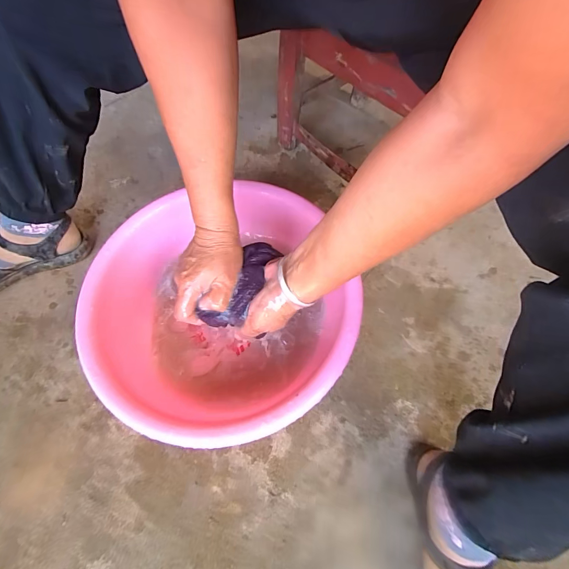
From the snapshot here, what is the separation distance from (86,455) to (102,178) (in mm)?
543

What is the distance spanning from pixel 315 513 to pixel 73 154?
23.23 inches

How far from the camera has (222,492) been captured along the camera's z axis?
44.8 cm

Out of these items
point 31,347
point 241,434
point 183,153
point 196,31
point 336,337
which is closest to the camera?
point 196,31

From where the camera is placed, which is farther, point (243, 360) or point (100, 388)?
point (243, 360)

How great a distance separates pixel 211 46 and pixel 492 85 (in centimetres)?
22.4

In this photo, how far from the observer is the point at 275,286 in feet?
1.209

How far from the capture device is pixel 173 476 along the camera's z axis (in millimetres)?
456

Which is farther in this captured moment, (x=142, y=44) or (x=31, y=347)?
(x=31, y=347)

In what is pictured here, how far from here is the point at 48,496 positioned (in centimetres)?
44.6

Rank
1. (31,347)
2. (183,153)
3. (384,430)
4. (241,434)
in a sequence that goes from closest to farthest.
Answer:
(183,153)
(241,434)
(384,430)
(31,347)

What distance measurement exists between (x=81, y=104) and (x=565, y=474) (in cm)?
57.9

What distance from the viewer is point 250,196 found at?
0.512 meters

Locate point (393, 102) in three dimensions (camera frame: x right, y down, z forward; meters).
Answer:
(0.157, -0.263, 0.447)

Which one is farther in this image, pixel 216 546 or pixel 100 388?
pixel 216 546

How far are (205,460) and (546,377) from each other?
409mm

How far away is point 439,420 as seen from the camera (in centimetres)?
48.0

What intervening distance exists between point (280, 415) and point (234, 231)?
213 mm

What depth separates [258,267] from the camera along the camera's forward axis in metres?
0.399

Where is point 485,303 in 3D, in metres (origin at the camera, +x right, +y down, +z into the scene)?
(0.333, 0.026, 0.551)

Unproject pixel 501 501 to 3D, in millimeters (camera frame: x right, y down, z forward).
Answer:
(152, 149, 247)

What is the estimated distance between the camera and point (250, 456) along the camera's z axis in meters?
0.465

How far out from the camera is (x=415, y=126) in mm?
220
